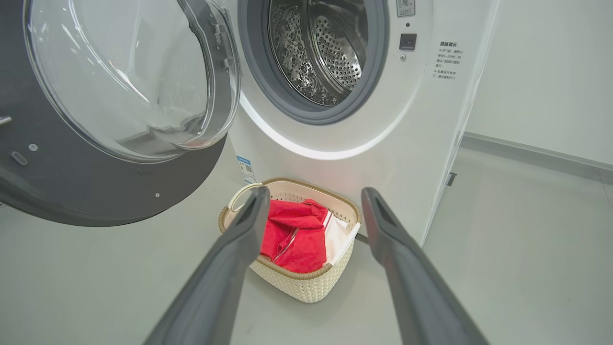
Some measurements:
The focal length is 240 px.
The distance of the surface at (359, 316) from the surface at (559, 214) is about 66.7 cm.
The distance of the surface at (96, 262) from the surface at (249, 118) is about 58.4 cm.
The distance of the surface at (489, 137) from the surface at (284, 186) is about 80.5 cm.
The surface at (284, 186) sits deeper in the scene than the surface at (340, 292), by 10.4 cm.
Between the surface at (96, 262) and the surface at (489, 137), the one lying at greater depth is the surface at (489, 137).
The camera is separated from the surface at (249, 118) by 61.5 cm.
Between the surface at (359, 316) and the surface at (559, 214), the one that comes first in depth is the surface at (359, 316).
